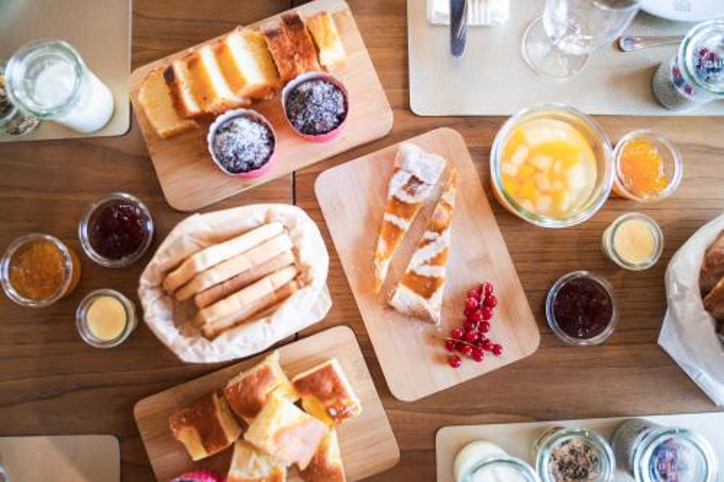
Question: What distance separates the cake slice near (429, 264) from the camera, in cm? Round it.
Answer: 92cm

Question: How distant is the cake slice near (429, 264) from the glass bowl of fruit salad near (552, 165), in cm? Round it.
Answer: 16cm

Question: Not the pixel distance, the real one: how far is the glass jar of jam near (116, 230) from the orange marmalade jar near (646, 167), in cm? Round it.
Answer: 53cm

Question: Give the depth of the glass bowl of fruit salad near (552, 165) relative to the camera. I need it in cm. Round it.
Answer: 91cm

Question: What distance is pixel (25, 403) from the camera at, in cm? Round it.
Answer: 90cm

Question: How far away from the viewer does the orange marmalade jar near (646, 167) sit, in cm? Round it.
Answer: 93cm

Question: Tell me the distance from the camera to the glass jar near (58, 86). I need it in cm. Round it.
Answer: 88cm

